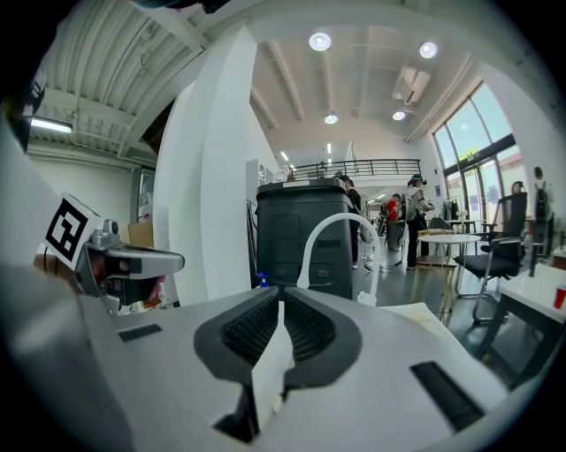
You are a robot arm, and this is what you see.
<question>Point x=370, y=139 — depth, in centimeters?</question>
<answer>~448.1 cm.</answer>
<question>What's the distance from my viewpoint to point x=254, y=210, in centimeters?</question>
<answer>~123.7 cm.</answer>
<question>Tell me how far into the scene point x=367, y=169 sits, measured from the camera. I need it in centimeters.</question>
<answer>~492.4 cm.</answer>
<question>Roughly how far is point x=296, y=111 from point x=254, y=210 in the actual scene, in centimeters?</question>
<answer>~556.5 cm.</answer>
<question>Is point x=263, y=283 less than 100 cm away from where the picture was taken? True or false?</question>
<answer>True.</answer>
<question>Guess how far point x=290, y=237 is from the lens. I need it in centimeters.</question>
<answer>~68.1 cm.</answer>
